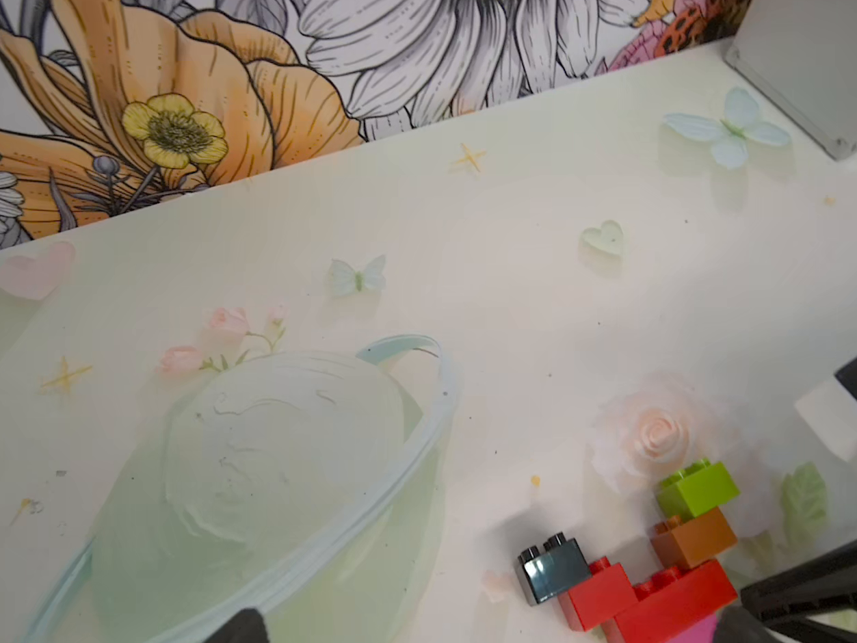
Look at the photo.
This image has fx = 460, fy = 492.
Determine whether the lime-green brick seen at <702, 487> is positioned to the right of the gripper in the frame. Yes
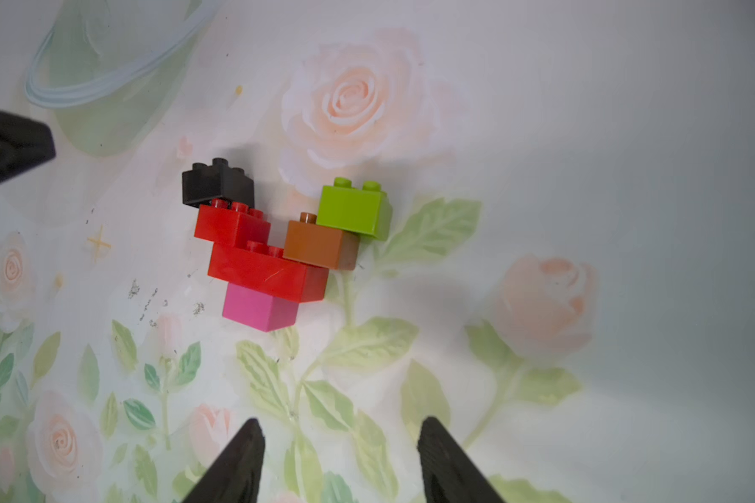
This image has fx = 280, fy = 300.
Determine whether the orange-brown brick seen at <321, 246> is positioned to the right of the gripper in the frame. No
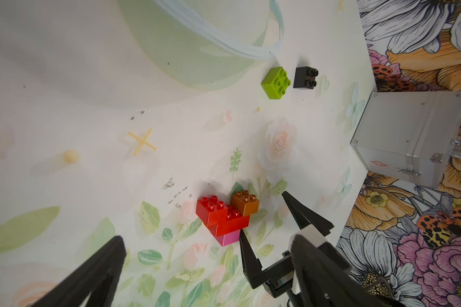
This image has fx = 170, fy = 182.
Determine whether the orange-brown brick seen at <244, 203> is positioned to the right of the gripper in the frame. Yes
